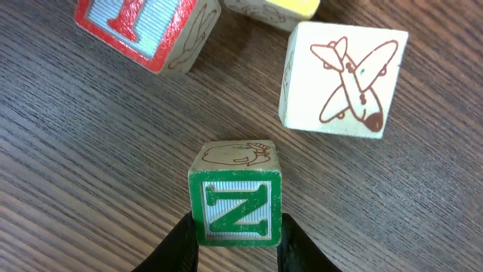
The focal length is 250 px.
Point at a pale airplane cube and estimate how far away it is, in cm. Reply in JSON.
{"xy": [341, 75], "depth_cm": 6.8}
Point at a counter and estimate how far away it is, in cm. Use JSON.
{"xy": [90, 166], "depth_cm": 11.8}
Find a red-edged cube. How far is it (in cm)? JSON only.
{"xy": [136, 22], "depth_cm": 7.0}
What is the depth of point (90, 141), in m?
0.114
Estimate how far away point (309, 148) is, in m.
0.106
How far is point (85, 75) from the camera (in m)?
0.106
